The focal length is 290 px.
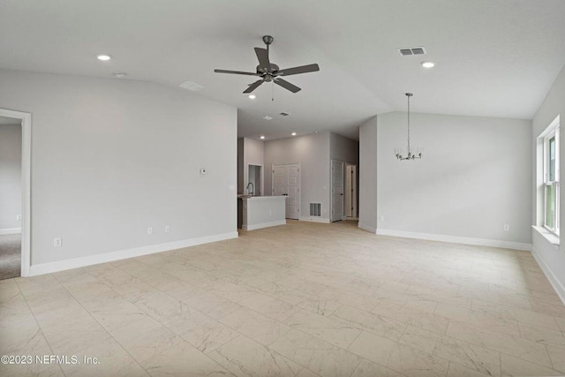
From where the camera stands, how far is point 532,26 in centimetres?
256

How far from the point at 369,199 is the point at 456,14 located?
5.54m

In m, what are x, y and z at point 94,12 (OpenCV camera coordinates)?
(-1.79, -1.67, 2.74)

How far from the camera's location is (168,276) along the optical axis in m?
3.86

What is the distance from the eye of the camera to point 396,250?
18.0 feet

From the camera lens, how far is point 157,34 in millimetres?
3320

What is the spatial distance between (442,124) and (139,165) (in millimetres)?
6309

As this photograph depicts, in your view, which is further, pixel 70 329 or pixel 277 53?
pixel 277 53

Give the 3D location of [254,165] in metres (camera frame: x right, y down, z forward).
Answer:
(-1.07, -0.89, 11.12)

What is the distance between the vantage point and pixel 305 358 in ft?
6.72

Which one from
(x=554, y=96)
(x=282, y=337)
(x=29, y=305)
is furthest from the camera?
(x=554, y=96)

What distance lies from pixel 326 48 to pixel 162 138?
336 centimetres

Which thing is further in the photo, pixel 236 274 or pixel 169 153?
pixel 169 153

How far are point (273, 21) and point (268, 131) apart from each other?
20.5 feet

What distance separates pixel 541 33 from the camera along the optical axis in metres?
2.63

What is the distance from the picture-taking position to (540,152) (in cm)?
507

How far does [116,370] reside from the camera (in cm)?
192

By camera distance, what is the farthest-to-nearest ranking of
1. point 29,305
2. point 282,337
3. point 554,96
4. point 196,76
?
point 196,76, point 554,96, point 29,305, point 282,337

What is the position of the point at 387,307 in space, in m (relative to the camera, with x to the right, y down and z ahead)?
(1.06, 1.20, 2.91)

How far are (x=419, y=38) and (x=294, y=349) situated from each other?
3.27 metres

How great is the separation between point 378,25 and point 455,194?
15.4 feet

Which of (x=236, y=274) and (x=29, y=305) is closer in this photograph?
(x=29, y=305)

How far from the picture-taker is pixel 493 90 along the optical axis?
14.2 ft
